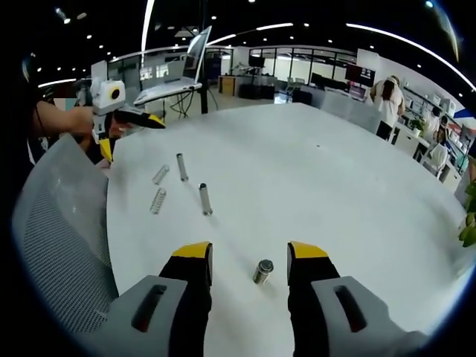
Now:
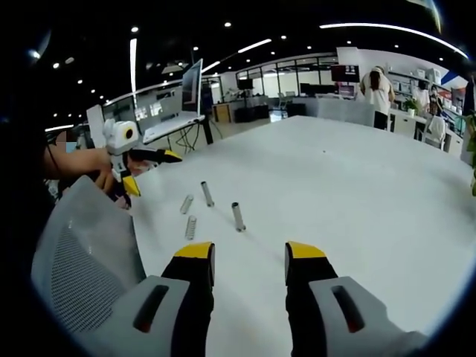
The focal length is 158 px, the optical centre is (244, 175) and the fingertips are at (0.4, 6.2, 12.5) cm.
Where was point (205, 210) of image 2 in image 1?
[178, 184]
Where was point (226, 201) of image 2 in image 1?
[201, 178]
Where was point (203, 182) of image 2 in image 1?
[179, 154]
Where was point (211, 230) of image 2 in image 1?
[179, 207]
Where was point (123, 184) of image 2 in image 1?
[100, 146]
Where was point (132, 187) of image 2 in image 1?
[106, 150]
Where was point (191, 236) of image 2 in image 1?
[156, 210]
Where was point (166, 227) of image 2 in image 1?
[135, 196]
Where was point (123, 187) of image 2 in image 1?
[100, 149]
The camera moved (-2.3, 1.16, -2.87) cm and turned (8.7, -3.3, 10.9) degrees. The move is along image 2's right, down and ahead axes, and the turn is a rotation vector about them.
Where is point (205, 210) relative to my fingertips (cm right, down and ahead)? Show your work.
In image 1: (178, 184)
Lens distortion: too large to triangulate
Depth ≈ 32.5 cm
Right of the camera ≈ -8.4 cm
Down from the camera ≈ 7.4 cm
From the fingertips = (right, down, depth) − fingertips = (-8.4, 7.4, 32.5) − (0.4, 6.2, 12.5) = (-8.8, 1.2, 20.0) cm
Between the fingers? no
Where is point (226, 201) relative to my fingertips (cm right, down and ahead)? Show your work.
In image 1: (201, 178)
Lens distortion: too large to triangulate
Depth ≈ 34.2 cm
Right of the camera ≈ -4.1 cm
Down from the camera ≈ 5.8 cm
From the fingertips = (right, down, depth) − fingertips = (-4.1, 5.8, 34.2) − (0.4, 6.2, 12.5) = (-4.5, -0.4, 21.7) cm
Between the fingers? no
